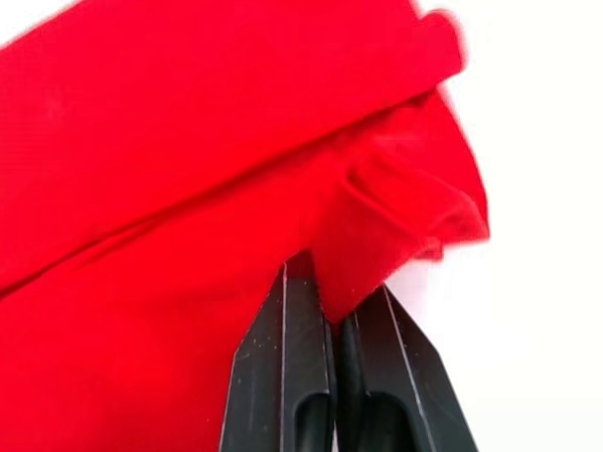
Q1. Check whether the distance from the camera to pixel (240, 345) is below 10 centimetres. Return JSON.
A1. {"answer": true}

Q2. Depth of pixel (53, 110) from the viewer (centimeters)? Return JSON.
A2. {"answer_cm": 14.3}

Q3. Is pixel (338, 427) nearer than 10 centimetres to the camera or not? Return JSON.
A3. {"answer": true}

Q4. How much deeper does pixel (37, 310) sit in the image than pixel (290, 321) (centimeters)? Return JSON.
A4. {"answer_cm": 6.4}

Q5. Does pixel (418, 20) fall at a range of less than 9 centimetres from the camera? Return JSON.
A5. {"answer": false}

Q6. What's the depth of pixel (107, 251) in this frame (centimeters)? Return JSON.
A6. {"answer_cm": 12.6}

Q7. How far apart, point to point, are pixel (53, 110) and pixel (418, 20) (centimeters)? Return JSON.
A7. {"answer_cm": 12.8}

